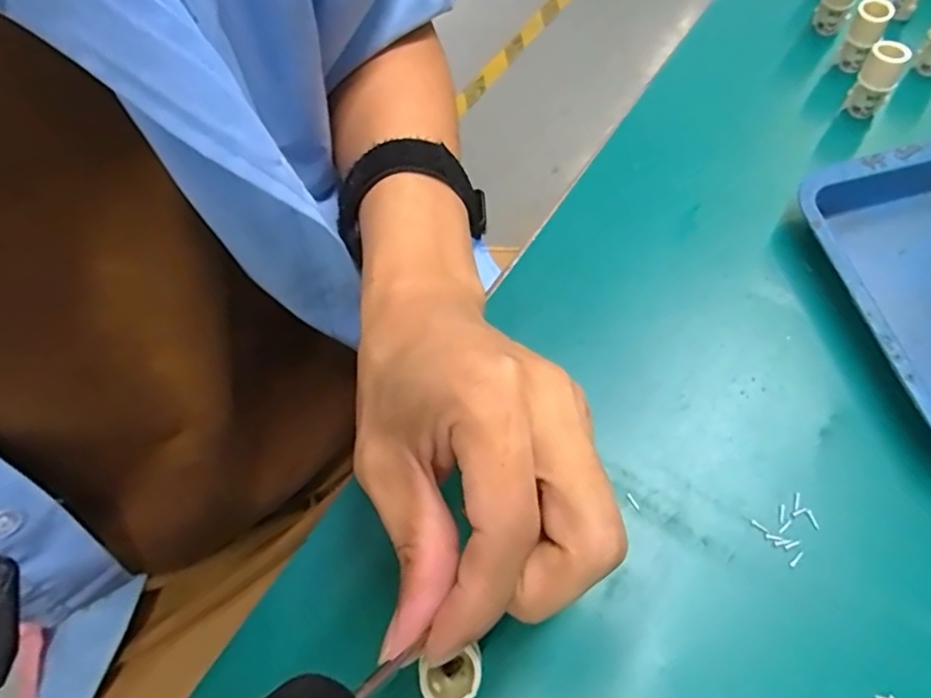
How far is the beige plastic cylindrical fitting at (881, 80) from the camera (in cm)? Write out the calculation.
Edges: (899, 41), (853, 117)
Actual span ≈ 4.9 cm
Apparent span = sqrt((899 - 853)^2 + (117 - 41)^2) = 89 px
Focal length ≈ 600 px
Depth = focal length * actual span / apparent span = 600 * 4.9 / 89 = 33.0 cm
